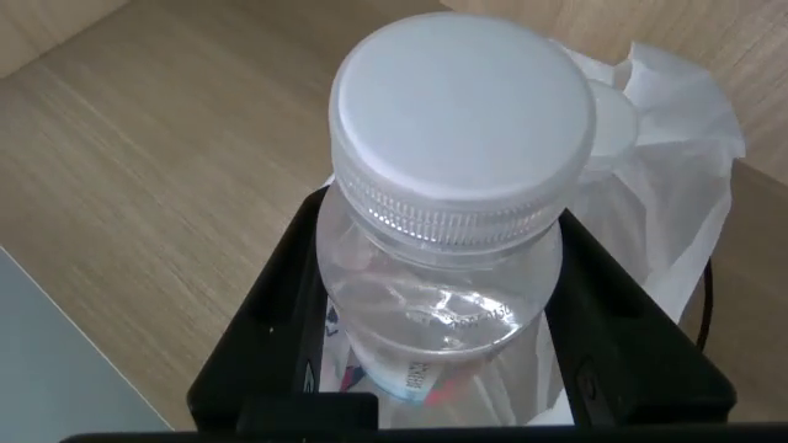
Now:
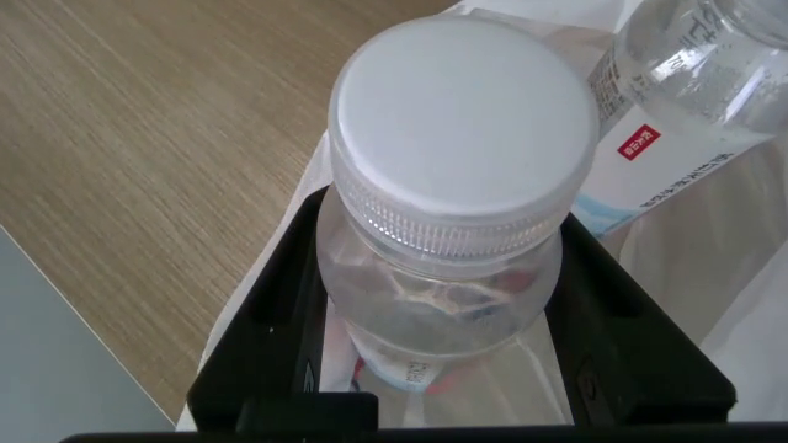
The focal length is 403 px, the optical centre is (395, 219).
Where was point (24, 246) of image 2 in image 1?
[64, 309]
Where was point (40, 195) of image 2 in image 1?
[75, 265]
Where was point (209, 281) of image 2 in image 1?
[217, 330]
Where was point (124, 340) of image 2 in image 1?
[149, 382]
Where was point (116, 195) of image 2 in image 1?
[138, 262]
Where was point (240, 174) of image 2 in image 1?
[239, 241]
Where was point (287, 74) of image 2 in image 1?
[274, 156]
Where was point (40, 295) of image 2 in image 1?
[78, 349]
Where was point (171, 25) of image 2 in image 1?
[178, 118]
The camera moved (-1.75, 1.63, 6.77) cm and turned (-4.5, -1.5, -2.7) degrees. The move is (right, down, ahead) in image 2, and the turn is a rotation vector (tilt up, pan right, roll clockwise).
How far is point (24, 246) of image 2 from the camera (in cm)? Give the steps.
Match in image 1: (64, 309)
Lens distortion: small
Without the rotation = (64, 309) rotated by (4.5, 1.5, 2.7) degrees = (82, 260)
Shift in x = 82 - 24 = 58 px
Pixels from centre = 82 - 395 = -313 px
Depth = (focal length * move right - pixels from centre * move ahead) / shift = (403 * (-1.75) - (-313) * 6.77) / 58 = (-705.25 - (-2119.01)) / 58 = 1413.76 / 58 = 24.4 cm
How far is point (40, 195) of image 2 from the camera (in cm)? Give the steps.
Match in image 1: (75, 265)
Lens distortion: small
Without the rotation = (75, 265) rotated by (4.5, 1.5, 2.7) degrees = (92, 218)
Shift in x = 92 - 40 = 52 px
Pixels from centre = 92 - 395 = -303 px
Depth = (focal length * move right - pixels from centre * move ahead) / shift = (403 * (-1.75) - (-303) * 6.77) / 52 = (-705.25 - (-2051.31)) / 52 = 1346.06 / 52 = 25.9 cm
